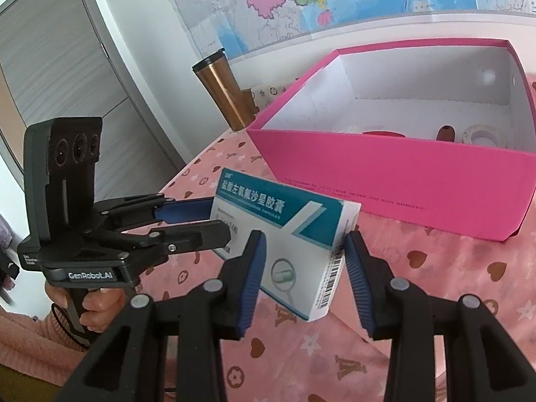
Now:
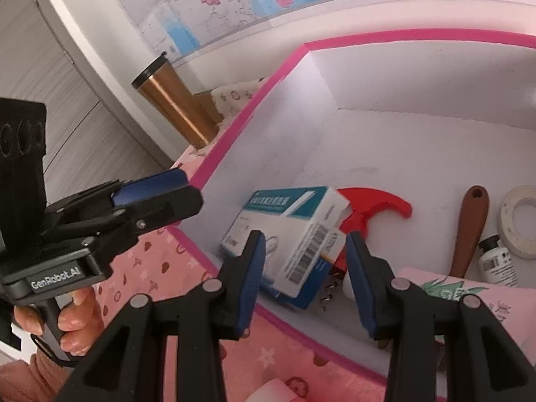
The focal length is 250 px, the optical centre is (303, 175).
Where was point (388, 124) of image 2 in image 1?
[390, 105]
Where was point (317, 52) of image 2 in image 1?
[344, 55]
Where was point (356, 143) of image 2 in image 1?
[368, 115]
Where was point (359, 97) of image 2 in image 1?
[370, 88]
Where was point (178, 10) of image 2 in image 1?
[234, 19]
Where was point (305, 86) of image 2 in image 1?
[336, 77]
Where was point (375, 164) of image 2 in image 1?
[381, 124]
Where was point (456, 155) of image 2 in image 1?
[434, 117]
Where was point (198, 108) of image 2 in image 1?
[242, 97]
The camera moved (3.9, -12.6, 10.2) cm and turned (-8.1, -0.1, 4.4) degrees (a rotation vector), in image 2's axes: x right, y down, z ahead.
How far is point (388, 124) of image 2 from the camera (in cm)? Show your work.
Same point in image 1: (390, 105)
Lens distortion: too large to triangulate
Depth by eye: about 27.2 cm
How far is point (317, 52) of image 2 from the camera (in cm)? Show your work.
Same point in image 1: (344, 55)
Lens distortion: too large to triangulate
Depth by eye: about 25.7 cm
